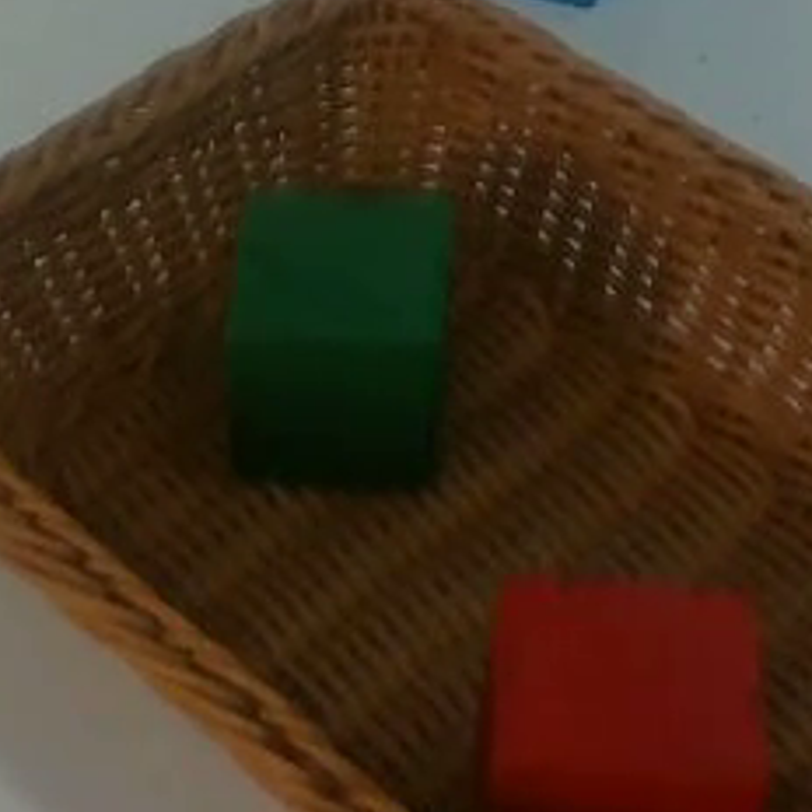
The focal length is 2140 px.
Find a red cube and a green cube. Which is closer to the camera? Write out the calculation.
Red cube: pixel (624, 684), depth ~ 40.7 cm
Green cube: pixel (334, 334), depth ~ 47.3 cm
Compare the depths: 40.7 < 47.3
Closer to the camera: red cube
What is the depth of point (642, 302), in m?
0.524
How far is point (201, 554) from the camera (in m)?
0.501
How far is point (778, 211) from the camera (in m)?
0.488
